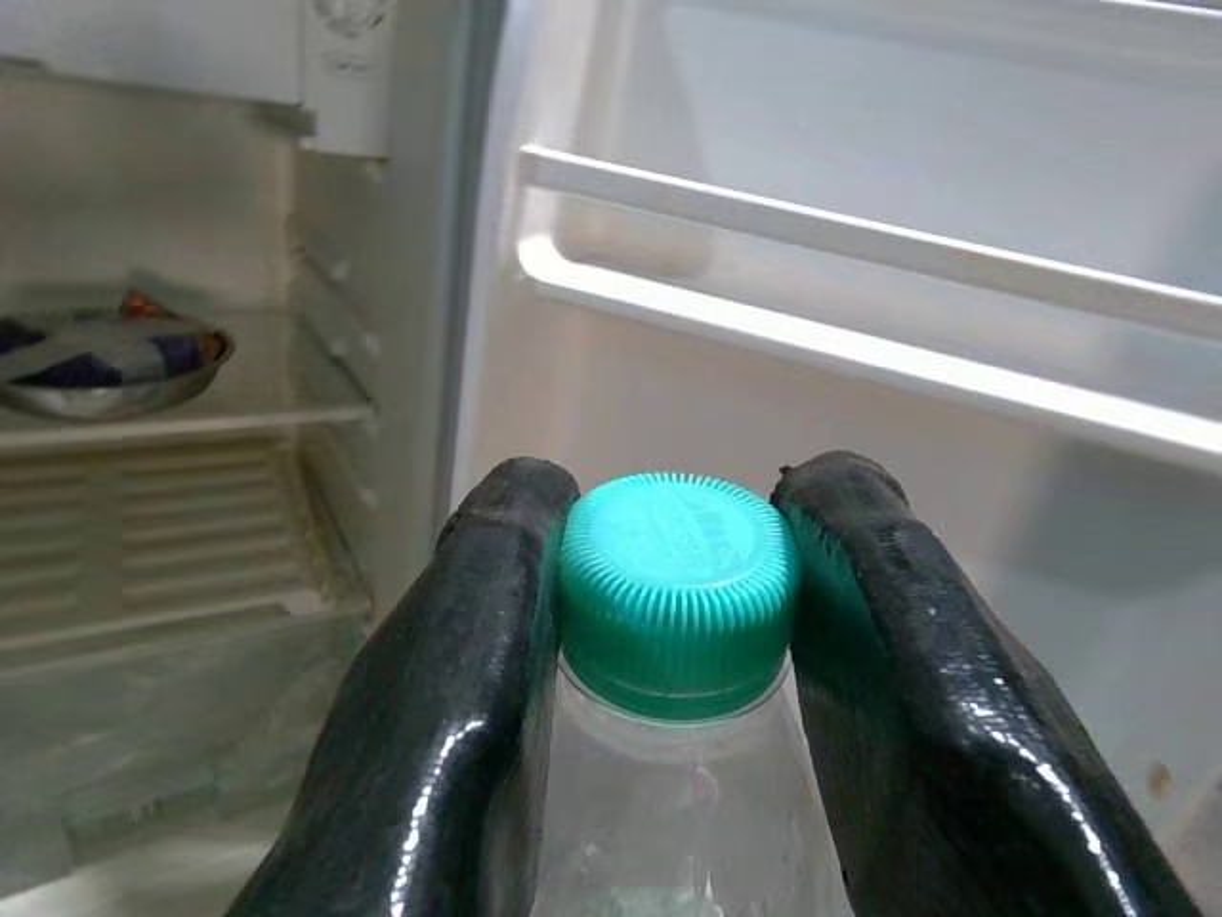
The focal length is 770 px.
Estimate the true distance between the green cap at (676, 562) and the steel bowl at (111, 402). 52.0cm.
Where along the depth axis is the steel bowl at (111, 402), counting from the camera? 48.8cm.
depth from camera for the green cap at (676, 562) 8.3cm.
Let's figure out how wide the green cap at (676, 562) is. 2.5cm.
